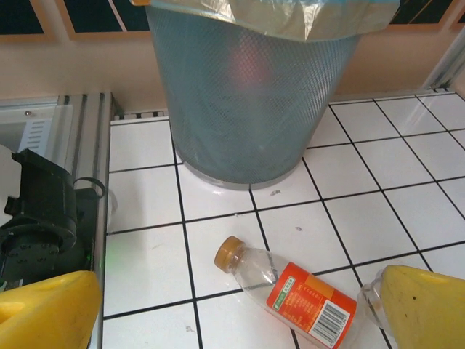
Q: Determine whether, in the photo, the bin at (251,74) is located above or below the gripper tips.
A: above
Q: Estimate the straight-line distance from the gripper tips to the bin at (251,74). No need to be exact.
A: 0.20 m
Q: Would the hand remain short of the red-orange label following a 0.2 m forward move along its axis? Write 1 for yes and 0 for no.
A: 0
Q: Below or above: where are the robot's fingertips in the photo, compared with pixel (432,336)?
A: above
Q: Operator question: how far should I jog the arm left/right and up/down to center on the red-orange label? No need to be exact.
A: 0.07 m to the right; 0.16 m down
